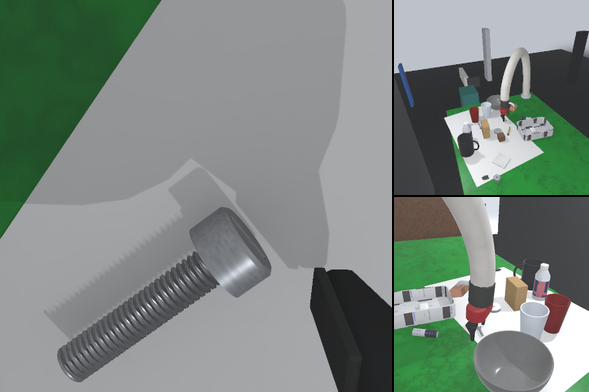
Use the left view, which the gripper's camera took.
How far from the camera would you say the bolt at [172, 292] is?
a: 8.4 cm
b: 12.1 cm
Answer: b
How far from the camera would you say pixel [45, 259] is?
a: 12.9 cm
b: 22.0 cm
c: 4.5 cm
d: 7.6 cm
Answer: a
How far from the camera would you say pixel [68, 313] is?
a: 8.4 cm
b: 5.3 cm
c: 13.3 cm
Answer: c
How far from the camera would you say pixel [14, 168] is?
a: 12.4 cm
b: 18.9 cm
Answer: a
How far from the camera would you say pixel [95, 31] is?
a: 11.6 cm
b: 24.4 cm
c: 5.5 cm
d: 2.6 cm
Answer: a
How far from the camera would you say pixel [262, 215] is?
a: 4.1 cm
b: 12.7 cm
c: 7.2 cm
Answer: b
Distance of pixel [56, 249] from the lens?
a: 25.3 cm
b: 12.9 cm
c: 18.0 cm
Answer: b
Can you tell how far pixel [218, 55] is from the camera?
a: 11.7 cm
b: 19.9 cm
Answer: a
